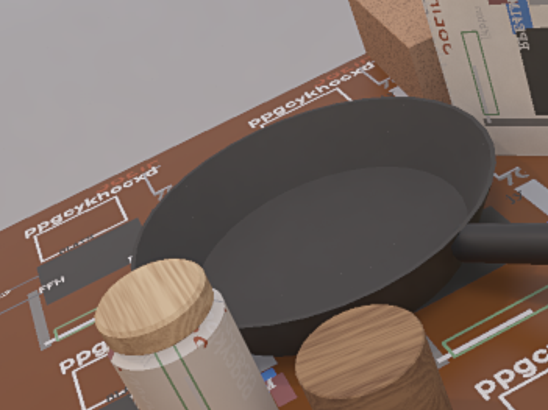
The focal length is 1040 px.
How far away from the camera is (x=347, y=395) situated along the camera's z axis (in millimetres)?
458

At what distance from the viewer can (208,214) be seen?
734 mm

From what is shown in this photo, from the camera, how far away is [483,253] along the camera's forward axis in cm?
55.5

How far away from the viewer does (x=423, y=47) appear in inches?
29.43

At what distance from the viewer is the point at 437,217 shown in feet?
2.163

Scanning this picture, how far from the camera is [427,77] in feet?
2.489

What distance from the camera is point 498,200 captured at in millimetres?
658

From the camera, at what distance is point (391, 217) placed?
678mm

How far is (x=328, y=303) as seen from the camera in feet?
2.053

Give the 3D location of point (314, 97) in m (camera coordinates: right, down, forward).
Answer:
(0.034, -0.090, 0.875)
